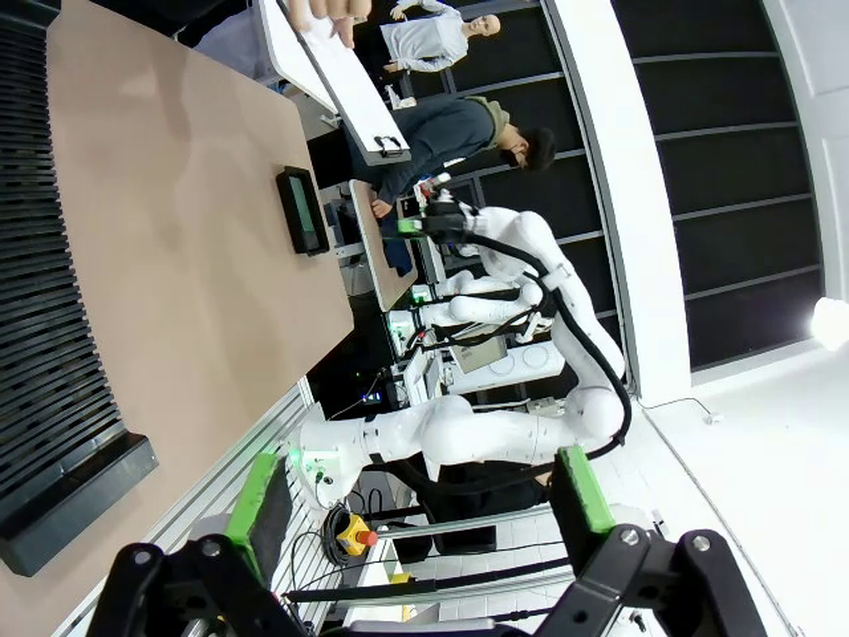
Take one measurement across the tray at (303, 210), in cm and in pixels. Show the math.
Physical span: about 19.1 cm
Edges: (290, 166), (314, 255)
Span in pixels = sqrt((314 - 290)^2 + (255 - 166)^2) = 92 px
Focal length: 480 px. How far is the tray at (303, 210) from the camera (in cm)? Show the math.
Depth = focal length * physical span / span in pixels = 480 * 19.1 / 92 = 99.7 cm
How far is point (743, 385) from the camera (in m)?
4.348
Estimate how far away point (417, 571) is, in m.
3.137
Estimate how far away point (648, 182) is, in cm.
418.7
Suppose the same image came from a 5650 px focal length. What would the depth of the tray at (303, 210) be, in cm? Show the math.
Depth = focal length * physical span / span in pixels = 5650 * 19.1 / 92 = 1173.0 cm
